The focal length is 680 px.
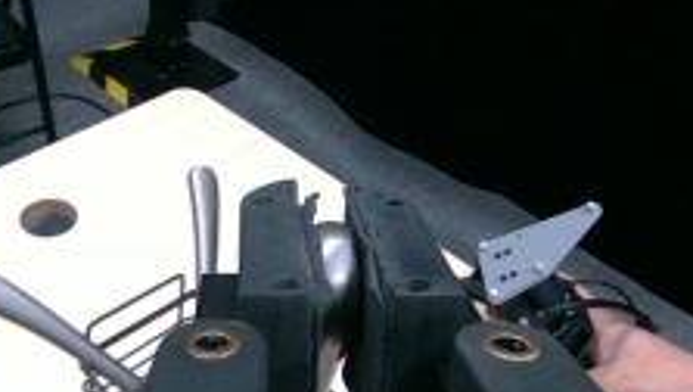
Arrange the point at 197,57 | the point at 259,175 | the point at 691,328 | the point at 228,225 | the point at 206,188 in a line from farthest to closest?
the point at 197,57
the point at 691,328
the point at 259,175
the point at 228,225
the point at 206,188

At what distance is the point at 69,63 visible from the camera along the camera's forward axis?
5.994 feet

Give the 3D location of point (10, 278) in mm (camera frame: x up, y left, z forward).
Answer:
(-66, 268, 511)

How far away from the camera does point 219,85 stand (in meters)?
1.78

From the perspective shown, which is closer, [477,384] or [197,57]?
[477,384]

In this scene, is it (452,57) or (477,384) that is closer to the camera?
(477,384)

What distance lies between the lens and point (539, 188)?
1478 millimetres

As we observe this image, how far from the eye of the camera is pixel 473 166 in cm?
156.0

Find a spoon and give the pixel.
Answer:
(330,262)

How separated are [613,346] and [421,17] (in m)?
1.10

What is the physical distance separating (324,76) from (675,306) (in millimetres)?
933

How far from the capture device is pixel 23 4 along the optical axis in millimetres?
1199

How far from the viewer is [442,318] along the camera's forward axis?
0.264ft

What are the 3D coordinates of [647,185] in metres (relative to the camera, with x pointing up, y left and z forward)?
(0.019, -0.558, 1.332)

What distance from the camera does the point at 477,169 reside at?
1562mm

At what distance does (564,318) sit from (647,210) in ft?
3.26

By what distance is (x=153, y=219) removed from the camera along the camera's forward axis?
23.30 inches

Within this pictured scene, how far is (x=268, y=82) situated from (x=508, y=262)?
1455 millimetres
